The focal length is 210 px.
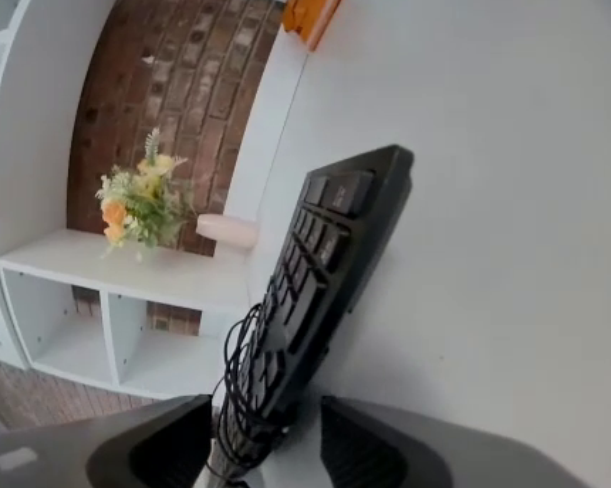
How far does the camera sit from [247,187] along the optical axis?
487 millimetres

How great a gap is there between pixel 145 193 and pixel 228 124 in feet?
1.02

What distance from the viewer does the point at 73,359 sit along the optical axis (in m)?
0.27

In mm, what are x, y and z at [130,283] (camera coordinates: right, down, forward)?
(-272, 50, 264)

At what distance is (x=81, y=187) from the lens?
0.40 metres

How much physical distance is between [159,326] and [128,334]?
268 mm

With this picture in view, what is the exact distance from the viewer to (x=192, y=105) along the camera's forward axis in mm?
463

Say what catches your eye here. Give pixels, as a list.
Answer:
- cable (242, 412)

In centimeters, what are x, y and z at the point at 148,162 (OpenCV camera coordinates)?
(-27.8, -16.5, 33.2)

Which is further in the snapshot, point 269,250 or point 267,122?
point 267,122

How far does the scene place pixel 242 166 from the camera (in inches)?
18.50

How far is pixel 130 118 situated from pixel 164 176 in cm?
29.7

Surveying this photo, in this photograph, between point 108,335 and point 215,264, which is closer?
point 108,335

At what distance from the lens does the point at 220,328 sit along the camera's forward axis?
558 millimetres

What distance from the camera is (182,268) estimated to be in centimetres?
37.6

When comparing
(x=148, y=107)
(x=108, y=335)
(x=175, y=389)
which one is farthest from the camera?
(x=148, y=107)

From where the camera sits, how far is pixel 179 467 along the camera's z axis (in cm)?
4.4

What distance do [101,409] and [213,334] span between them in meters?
0.89
